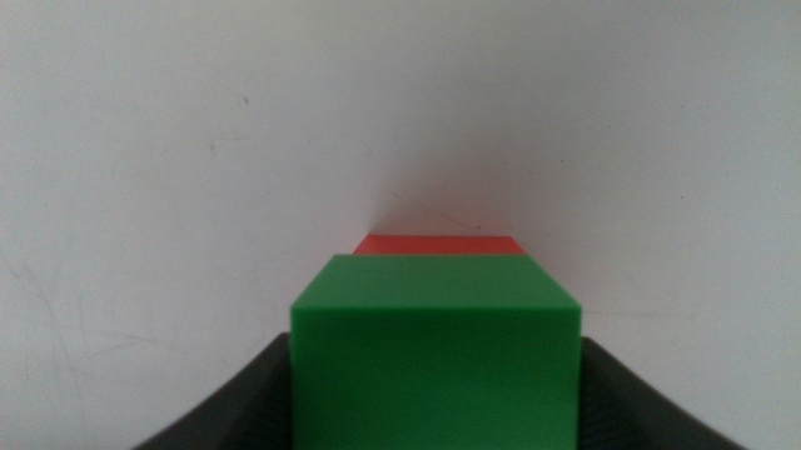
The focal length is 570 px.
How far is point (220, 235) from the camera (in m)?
0.189
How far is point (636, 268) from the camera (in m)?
0.188
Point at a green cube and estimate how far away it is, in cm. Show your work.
Position in the image: (434, 339)
Edges: (290, 352), (578, 352)
Size in pixels = 578 − 290 = 288 px
Physical size ≈ 5.3 cm
Depth = focal length × physical size ÷ size in pixels = 570 × 5.3 ÷ 288 = 10.5 cm
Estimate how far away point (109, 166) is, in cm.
18.7
